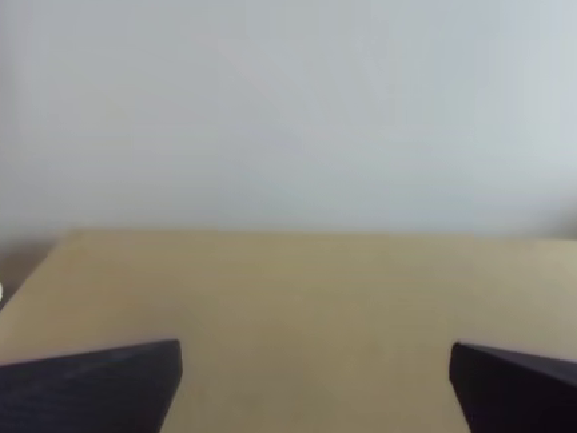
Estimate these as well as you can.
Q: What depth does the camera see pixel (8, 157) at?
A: 63.4 centimetres, roughly.
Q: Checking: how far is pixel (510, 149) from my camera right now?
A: Maybe 64.4 centimetres.
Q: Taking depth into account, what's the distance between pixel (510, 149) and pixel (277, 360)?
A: Close to 50.8 centimetres.
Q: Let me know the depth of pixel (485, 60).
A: Somewhere near 59.4 centimetres.
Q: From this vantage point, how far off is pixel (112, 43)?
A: 57.7 centimetres, roughly.
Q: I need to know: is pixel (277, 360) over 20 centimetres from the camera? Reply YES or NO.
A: YES
